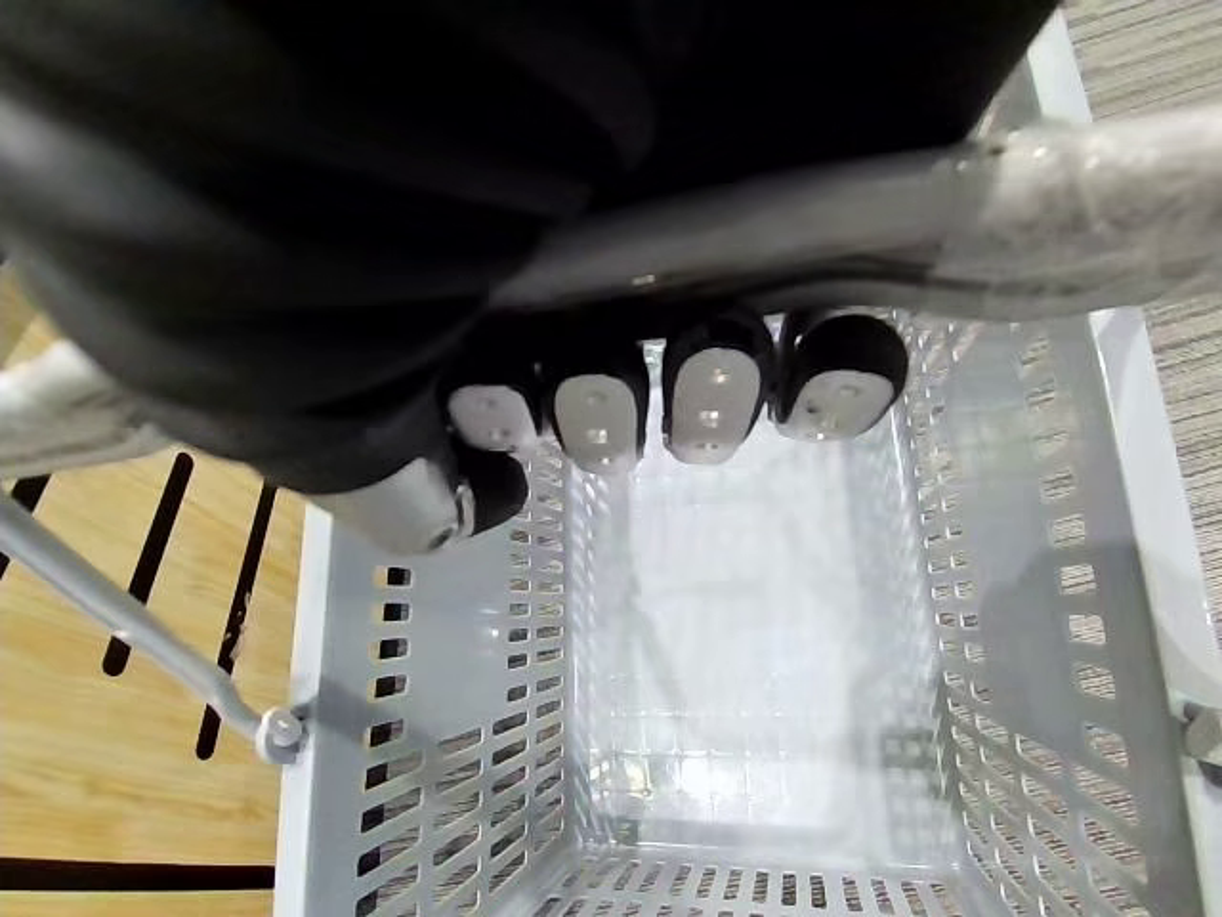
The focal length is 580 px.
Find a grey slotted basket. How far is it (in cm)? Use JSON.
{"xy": [867, 677], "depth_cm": 32.0}
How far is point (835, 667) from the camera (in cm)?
32.7
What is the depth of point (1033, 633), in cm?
18.9
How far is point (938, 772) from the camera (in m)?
0.298
